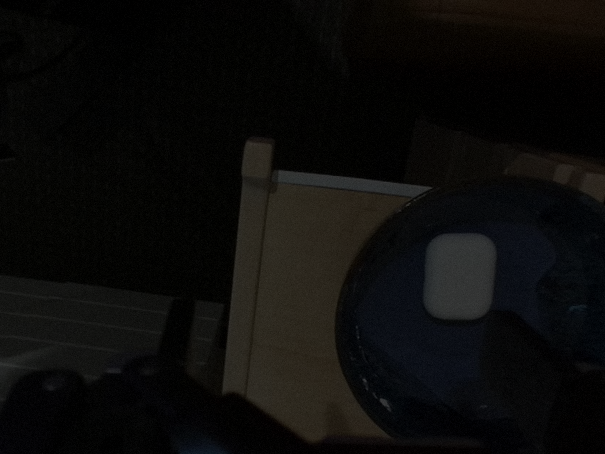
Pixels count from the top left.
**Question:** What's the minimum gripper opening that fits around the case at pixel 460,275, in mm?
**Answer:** 47

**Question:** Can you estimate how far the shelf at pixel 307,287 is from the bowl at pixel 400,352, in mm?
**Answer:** 83

